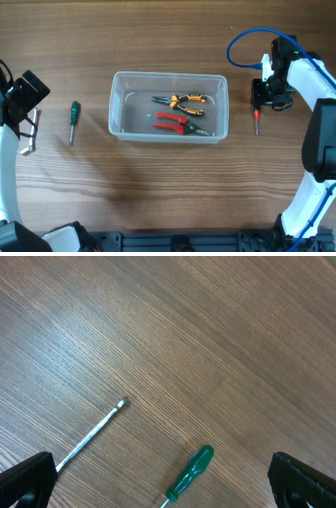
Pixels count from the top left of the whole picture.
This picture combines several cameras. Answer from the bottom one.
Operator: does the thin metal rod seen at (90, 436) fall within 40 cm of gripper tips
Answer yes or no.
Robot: Yes.
